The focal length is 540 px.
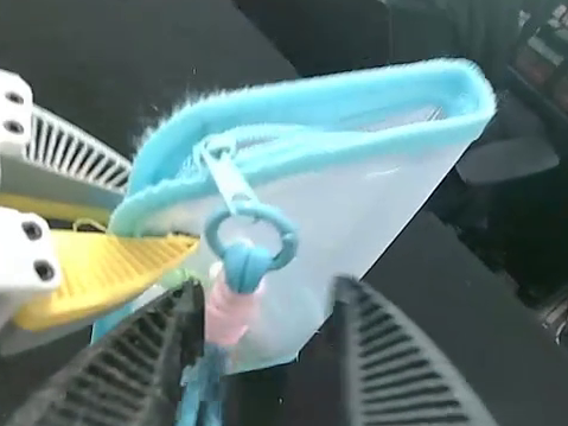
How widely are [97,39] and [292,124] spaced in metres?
0.352

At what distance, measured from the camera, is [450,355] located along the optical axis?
15.97 inches

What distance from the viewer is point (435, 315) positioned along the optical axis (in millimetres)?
426

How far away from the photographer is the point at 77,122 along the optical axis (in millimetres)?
396

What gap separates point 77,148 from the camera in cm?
17.7

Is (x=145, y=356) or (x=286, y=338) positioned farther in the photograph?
(x=286, y=338)

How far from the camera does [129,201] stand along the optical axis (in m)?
0.173

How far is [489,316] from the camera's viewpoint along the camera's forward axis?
0.454m

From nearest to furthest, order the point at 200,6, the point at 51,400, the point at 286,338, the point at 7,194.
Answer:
the point at 51,400, the point at 7,194, the point at 286,338, the point at 200,6

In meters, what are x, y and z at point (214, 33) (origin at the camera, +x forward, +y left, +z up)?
(0.549, 0.072, 0.185)

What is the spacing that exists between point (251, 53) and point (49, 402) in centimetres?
50.6

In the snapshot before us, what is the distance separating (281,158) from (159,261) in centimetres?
5.4

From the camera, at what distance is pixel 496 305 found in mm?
466

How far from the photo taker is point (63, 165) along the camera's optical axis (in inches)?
6.68

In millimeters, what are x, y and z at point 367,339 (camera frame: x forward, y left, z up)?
(106, -16, -25)

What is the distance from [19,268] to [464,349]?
0.364 meters

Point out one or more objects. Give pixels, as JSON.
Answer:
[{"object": "cord", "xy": [229, 306]}]

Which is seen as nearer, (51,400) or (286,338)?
(51,400)
